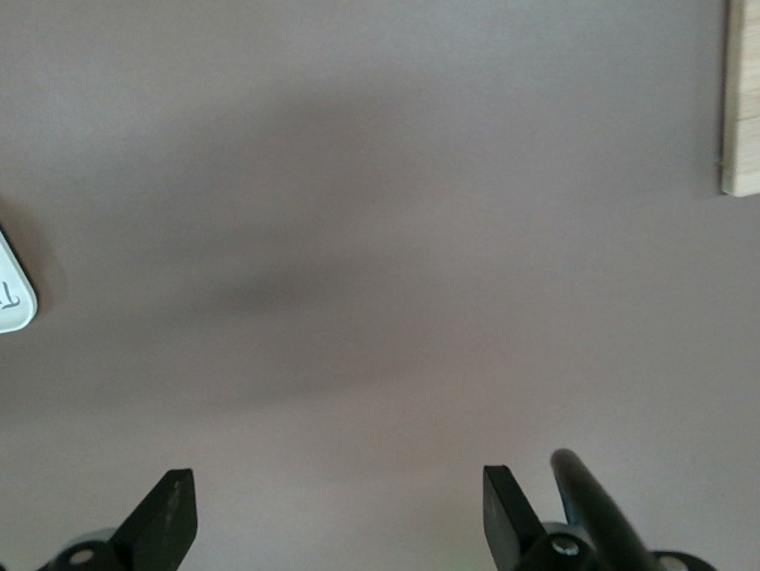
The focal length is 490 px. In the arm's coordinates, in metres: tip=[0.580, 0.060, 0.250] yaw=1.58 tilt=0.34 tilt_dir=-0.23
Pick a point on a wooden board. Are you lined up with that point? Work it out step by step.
Wooden board: at (749, 98)
Spot straight below the gripper: (378, 234)
Gap right in the picture ≈ 0.248 m
Gap up in the picture ≈ 0.101 m
Picture right, in the arm's axes = (cos(yaw), sin(yaw)) = (cos(1.58), sin(1.58)) = (-0.009, 1.000)
Picture up, in the arm's axes = (-sin(yaw), cos(yaw)) = (-1.000, -0.009)
Move = gap right × picture right + gap up × picture up = 0.248 × (-0.009, 1.000) + 0.101 × (-1.000, -0.009) = (-0.103, 0.247) m
New position = tip + move = (0.580, 0.060) + (-0.103, 0.247) = (0.477, 0.307) m
Length of the move = √((-0.103)² + 0.247²) = 0.268 m
Lined up (within 0.02 m)? 0.268 ≥ 0.02, so no
